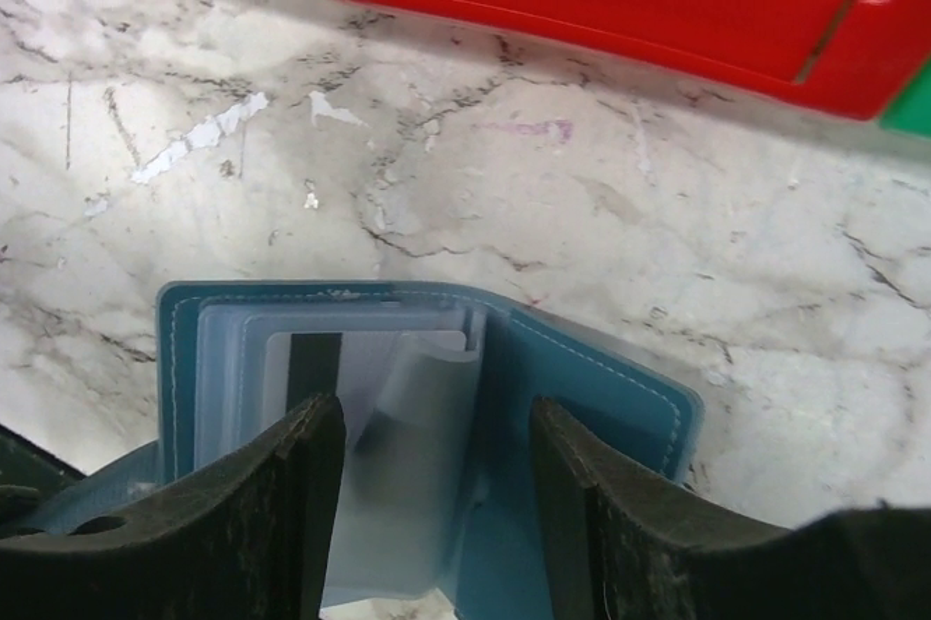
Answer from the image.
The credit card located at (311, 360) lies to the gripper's left.
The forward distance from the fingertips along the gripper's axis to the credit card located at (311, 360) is 12 millimetres.
